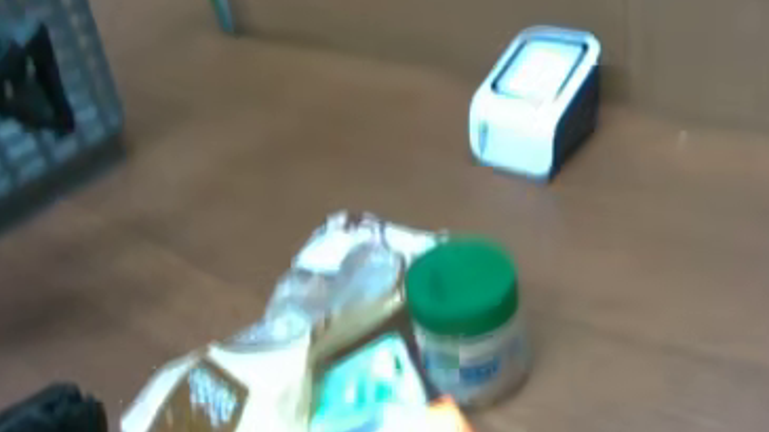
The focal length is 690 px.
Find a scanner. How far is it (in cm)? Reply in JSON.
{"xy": [536, 102], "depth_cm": 59.7}
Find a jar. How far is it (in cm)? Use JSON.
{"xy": [464, 319], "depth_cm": 37.8}
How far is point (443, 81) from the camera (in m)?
0.812
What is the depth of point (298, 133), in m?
0.757
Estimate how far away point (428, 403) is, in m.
0.421
